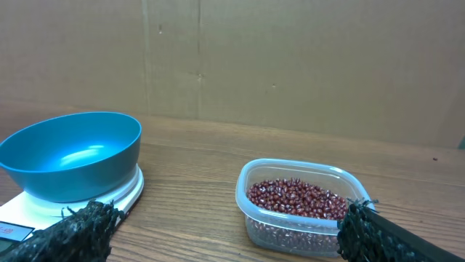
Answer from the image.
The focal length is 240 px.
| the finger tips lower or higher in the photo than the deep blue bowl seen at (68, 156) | lower |
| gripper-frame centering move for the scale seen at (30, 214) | 25.4 cm to the left, 14.8 cm down |
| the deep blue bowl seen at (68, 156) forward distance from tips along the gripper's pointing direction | 24.8 cm |
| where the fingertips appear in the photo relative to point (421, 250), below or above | above |
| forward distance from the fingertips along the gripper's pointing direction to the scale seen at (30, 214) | 15.0 cm |
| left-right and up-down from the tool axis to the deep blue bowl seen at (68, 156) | 26.1 cm to the left, 12.3 cm down |
